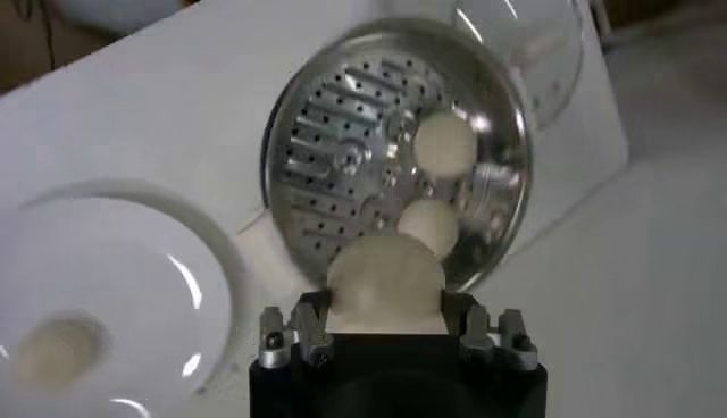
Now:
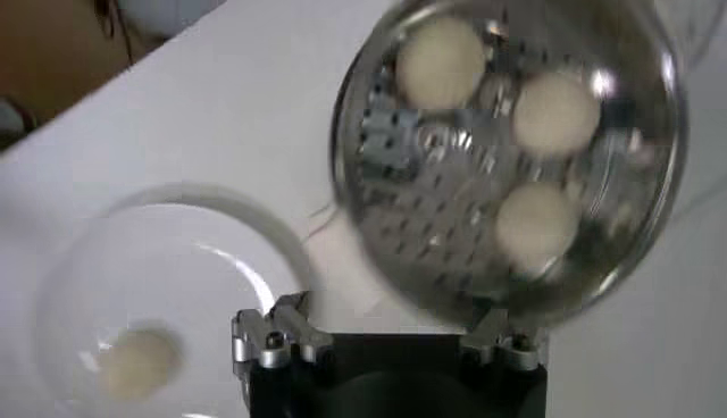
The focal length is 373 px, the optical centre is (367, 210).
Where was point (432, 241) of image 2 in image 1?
[345, 240]
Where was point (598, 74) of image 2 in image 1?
[478, 116]
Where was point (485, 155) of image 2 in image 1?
[389, 173]
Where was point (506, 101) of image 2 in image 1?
[408, 131]
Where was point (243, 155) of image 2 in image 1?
[178, 156]
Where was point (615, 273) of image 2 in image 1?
[480, 270]
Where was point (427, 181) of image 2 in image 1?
[342, 191]
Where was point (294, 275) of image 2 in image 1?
[221, 267]
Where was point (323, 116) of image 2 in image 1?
[256, 126]
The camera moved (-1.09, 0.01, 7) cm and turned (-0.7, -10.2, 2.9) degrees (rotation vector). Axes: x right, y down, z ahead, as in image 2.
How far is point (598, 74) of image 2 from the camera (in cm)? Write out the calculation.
In image 1: (478, 116)
Lens distortion: small
With the camera's turn undone = (478, 116) rotated by (0.7, 10.2, -2.9) degrees = (550, 96)
Disparity in x = 550 - 598 = -48 px
Pixels from centre = 550 - 367 = 183 px
Depth = (focal length * move right - pixels from centre * move ahead) / disparity = (373 * (-1.09) - 183 * 7) / (-48) = (-406.57 - 1281) / (-48) = -1687.57 / (-48) = 35.2 cm
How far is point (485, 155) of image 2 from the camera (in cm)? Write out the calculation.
In image 1: (389, 173)
Lens distortion: small
With the camera's turn undone = (389, 173) rotated by (0.7, 10.2, -2.9) degrees = (455, 165)
Disparity in x = 455 - 485 = -30 px
Pixels from centre = 455 - 367 = 88 px
Depth = (focal length * move right - pixels from centre * move ahead) / disparity = (373 * (-1.09) - 88 * 7) / (-30) = (-406.57 - 616) / (-30) = -1022.57 / (-30) = 34.1 cm
